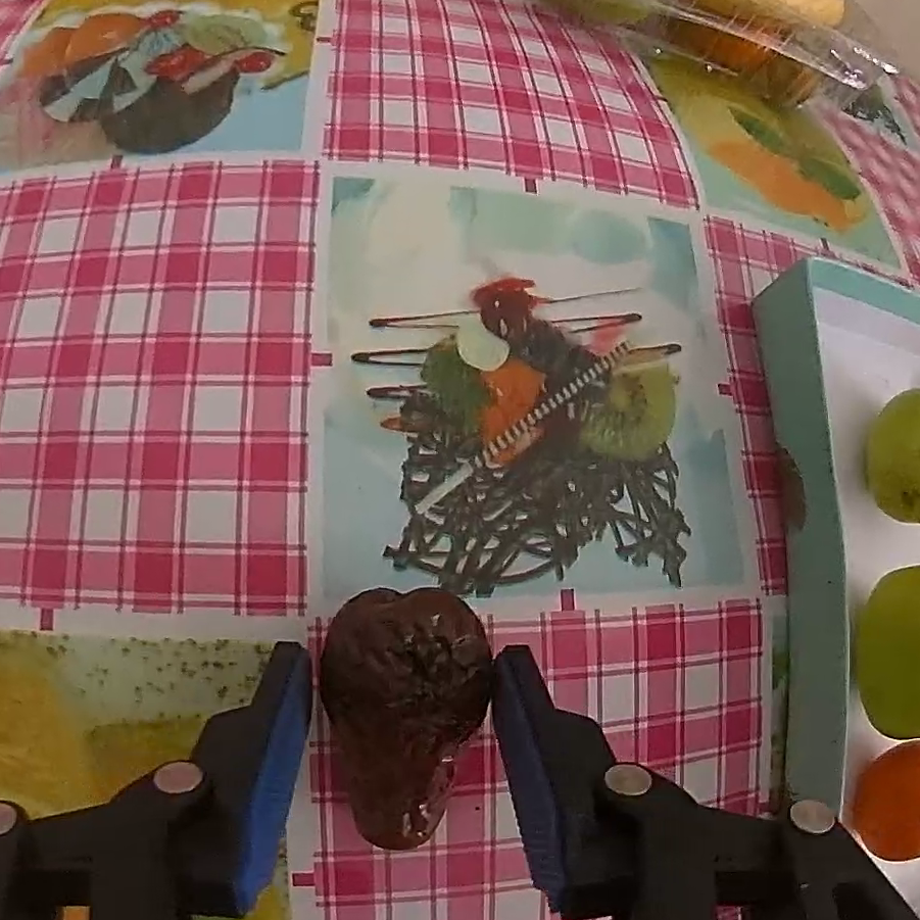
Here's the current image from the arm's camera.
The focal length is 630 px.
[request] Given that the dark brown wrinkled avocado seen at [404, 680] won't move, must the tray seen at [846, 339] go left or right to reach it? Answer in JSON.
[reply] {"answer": "left"}
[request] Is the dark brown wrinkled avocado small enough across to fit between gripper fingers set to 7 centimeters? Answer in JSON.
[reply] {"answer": true}
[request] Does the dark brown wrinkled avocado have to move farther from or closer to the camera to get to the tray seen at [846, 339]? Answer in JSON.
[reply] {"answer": "farther"}
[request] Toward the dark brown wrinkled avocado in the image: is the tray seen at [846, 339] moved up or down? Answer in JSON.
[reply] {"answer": "down"}
